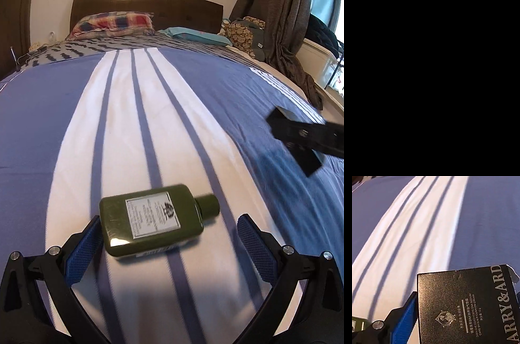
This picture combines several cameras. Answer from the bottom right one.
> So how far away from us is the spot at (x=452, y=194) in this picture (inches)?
13.1 inches.
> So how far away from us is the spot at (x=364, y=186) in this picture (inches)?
25.5 inches.
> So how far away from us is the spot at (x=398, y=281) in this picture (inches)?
8.6 inches.
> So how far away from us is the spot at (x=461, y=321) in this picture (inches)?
3.9 inches.
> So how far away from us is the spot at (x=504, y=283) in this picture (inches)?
4.3 inches.
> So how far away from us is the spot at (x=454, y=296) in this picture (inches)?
4.3 inches.
